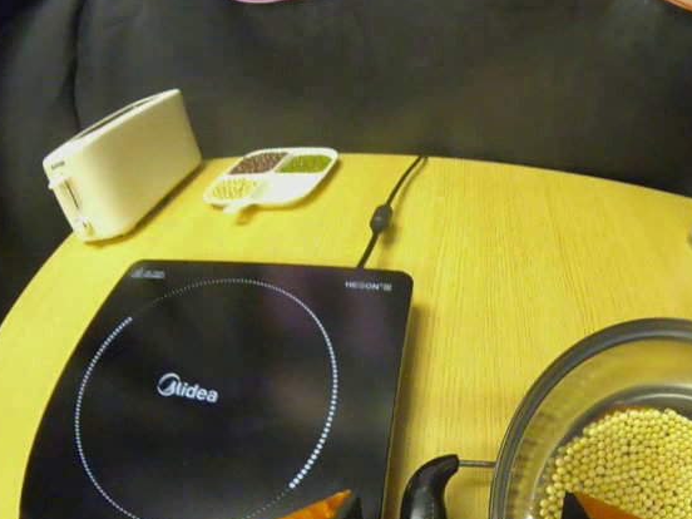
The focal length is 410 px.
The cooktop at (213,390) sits 0.233 m from the camera.
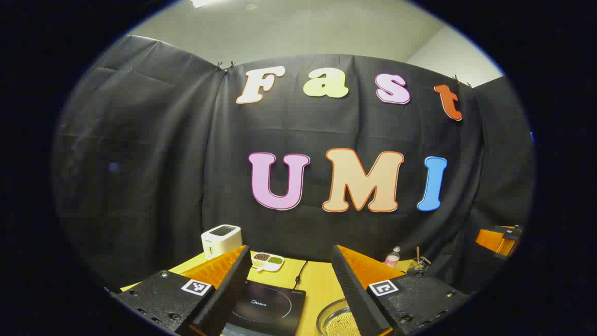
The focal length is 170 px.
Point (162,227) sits 0.576 m from the camera.
